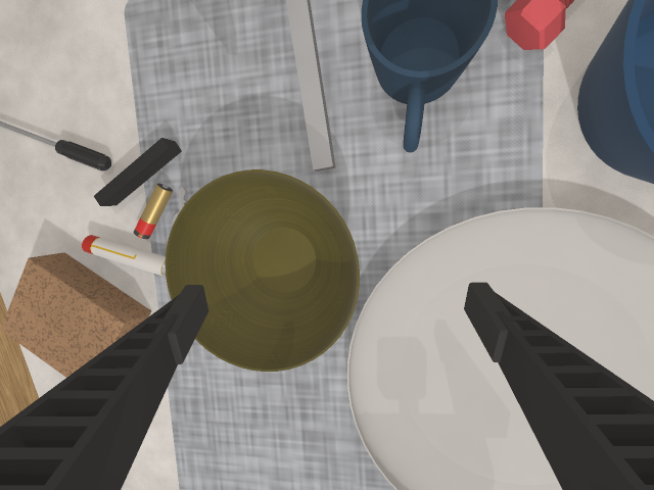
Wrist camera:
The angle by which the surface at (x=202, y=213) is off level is 65 deg.
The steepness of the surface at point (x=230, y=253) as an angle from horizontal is 44 deg.
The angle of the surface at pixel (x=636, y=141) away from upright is 14 deg.
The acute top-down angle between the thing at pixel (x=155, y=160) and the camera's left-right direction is 34 deg.
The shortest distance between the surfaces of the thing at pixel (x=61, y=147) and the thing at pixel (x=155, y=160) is 0.018 m.
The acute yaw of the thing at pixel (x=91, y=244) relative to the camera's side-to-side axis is 14 deg.
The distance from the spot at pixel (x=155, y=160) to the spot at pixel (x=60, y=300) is 0.150 m.
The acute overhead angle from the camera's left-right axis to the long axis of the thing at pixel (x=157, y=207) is 58 deg.
